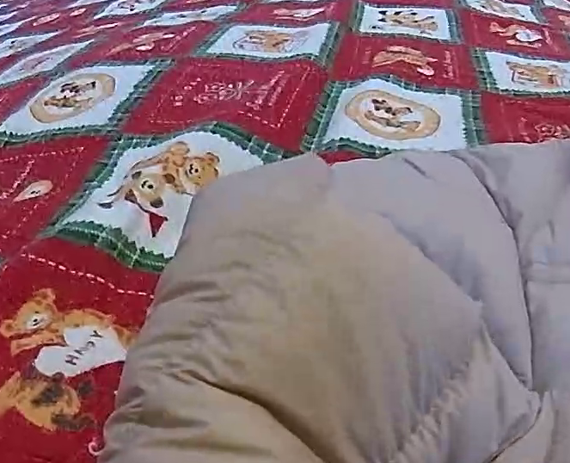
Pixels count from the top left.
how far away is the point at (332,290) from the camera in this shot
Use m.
approximately 0.102 m

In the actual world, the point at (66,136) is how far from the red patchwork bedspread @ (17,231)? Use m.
approximately 0.082 m

